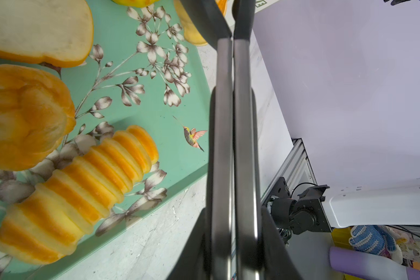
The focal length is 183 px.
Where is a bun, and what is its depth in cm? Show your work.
Pixel: (23, 116)
Endpoints: (28, 67), (28, 169)
Size in the image = 169 - 67 = 102 px
True size ≈ 8.5 cm
Depth = focal length * true size / size in the image = 183 * 8.5 / 102 = 15.2 cm
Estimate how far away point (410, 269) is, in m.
0.57
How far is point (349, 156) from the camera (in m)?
0.64
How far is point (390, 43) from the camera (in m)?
0.48
